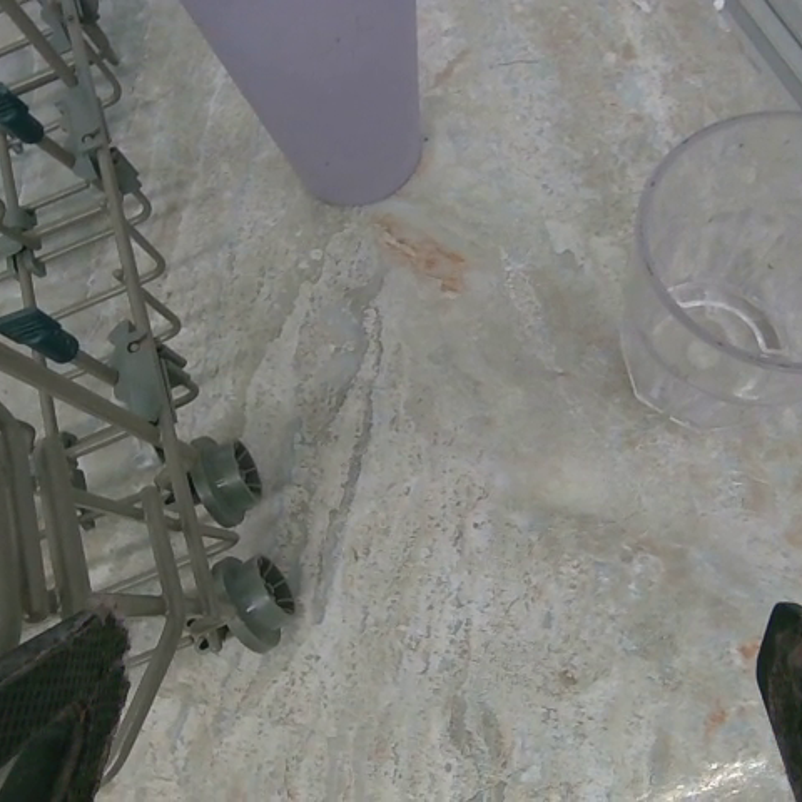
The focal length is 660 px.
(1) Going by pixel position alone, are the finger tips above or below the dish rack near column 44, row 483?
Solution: The finger tips appear below the dish rack near column 44, row 483 in the photo.
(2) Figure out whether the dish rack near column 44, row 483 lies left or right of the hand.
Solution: Left.
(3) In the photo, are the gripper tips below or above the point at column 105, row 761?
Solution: In the photo, the gripper tips are above the point at column 105, row 761.
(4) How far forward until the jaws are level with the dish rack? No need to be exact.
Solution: 4 cm ahead.
